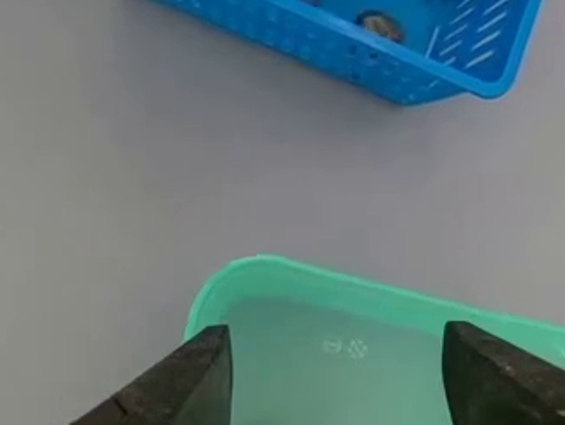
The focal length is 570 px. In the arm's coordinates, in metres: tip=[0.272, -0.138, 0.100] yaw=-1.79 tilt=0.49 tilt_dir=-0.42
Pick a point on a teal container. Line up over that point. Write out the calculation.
Teal container: pixel (337, 333)
Where the gripper would land: (281, 348)
Error right in the image: about 0.021 m
Error up in the image: about 0.005 m
Image right, in the arm's axes = (cos(yaw), sin(yaw)) = (cos(-1.79), sin(-1.79)) = (-0.217, -0.976)
Image up, in the arm's axes = (-sin(yaw), cos(yaw)) = (0.976, -0.217)
Move = error right * image right + error up * image up = 0.021 * (-0.217, -0.976) + 0.005 * (0.976, -0.217) = (0.000, -0.022) m
New position = tip + move = (0.272, -0.138) + (0.000, -0.022) = (0.272, -0.160) m
Distance to move = sqrt(0.000^2 + (-0.022)^2) = 0.022 m
Already lined up (within 0.02 m)? 0.022 >= 0.02, so no
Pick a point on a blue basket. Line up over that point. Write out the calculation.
Blue basket: pixel (467, 28)
Where the gripper would land: (281, 348)
Error right in the image: about 0.064 m
Error up in the image: about 0.116 m
Image right, in the arm's axes = (cos(yaw), sin(yaw)) = (cos(-1.79), sin(-1.79)) = (-0.217, -0.976)
Image up, in the arm's axes = (-sin(yaw), cos(yaw)) = (0.976, -0.217)
Move = error right * image right + error up * image up = 0.064 * (-0.217, -0.976) + 0.116 * (0.976, -0.217) = (0.099, -0.088) m
New position = tip + move = (0.272, -0.138) + (0.099, -0.088) = (0.371, -0.226) m
Distance to move = sqrt(0.099^2 + (-0.088)^2) = 0.132 m
Already lined up (within 0.02 m)? 0.132 >= 0.02, so no
